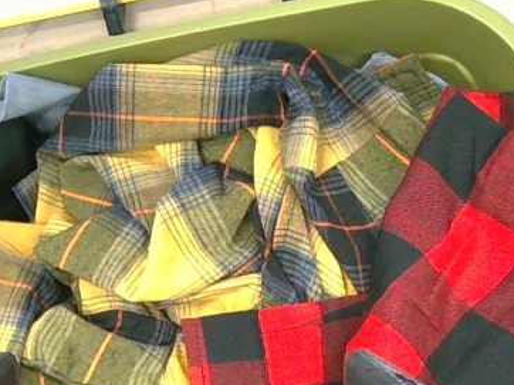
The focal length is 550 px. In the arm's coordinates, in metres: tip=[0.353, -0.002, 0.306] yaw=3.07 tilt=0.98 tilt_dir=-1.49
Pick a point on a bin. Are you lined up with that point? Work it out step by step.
Bin: at (466, 43)
Spot straight below the gripper: (250, 352)
Error right in the picture ≈ 0.110 m
Error up in the picture ≈ 0.153 m
Picture right, in the arm's axes = (cos(yaw), sin(yaw)) = (cos(3.07), sin(3.07)) = (-0.997, 0.072)
Picture up, in the arm's axes = (-sin(yaw), cos(yaw)) = (-0.072, -0.997)
Move = error right × picture right + error up × picture up = 0.110 × (-0.997, 0.072) + 0.153 × (-0.072, -0.997) = (-0.121, -0.145) m
New position = tip + move = (0.353, -0.002) + (-0.121, -0.145) = (0.232, -0.147) m
Length of the move = √((-0.121)² + (-0.145)²) = 0.189 m
Lined up (within 0.02 m)? 0.189 ≥ 0.02, so no
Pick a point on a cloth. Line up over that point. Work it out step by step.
Cloth: at (27, 97)
Spot straight below the gripper: (250, 352)
Error right in the picture ≈ -0.123 m
Error up in the picture ≈ 0.141 m
Picture right, in the arm's axes = (cos(yaw), sin(yaw)) = (cos(3.07), sin(3.07)) = (-0.997, 0.072)
Picture up, in the arm's axes = (-sin(yaw), cos(yaw)) = (-0.072, -0.997)
Move = error right × picture right + error up × picture up = -0.123 × (-0.997, 0.072) + 0.141 × (-0.072, -0.997) = (0.112, -0.149) m
New position = tip + move = (0.353, -0.002) + (0.112, -0.149) = (0.465, -0.151) m
Length of the move = √(0.112² + (-0.149)²) = 0.186 m
Lined up before the move (within 0.02 m)? 0.186 ≥ 0.02, so no
